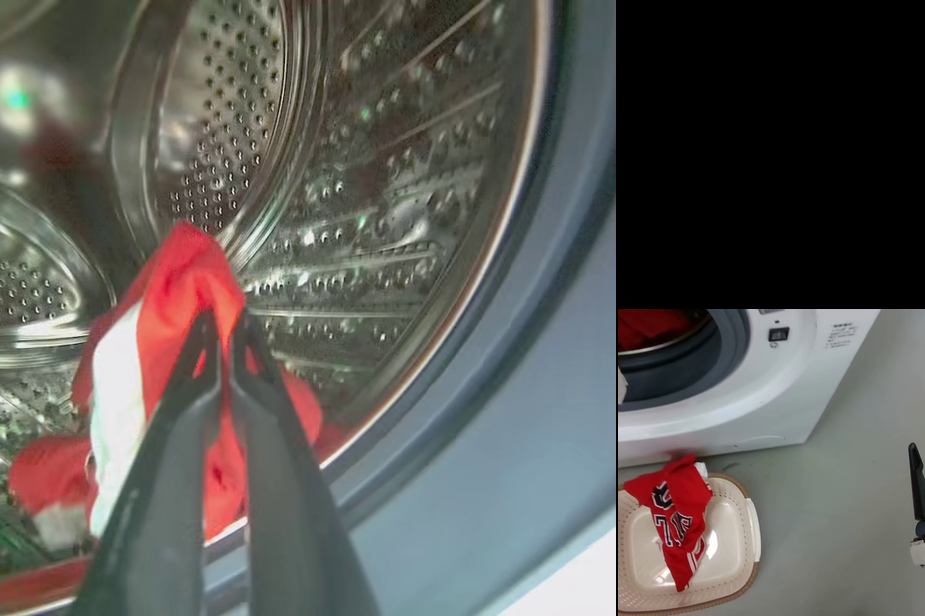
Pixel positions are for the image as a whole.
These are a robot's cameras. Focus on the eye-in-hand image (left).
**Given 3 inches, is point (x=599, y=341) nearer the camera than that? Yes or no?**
No.

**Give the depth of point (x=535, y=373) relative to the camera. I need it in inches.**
7.4 inches.

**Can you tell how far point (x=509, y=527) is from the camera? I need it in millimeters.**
188 millimeters.

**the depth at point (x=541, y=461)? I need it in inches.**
7.3 inches.

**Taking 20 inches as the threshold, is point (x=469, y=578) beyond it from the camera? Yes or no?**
No.

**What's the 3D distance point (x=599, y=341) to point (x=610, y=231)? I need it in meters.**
0.039 meters.

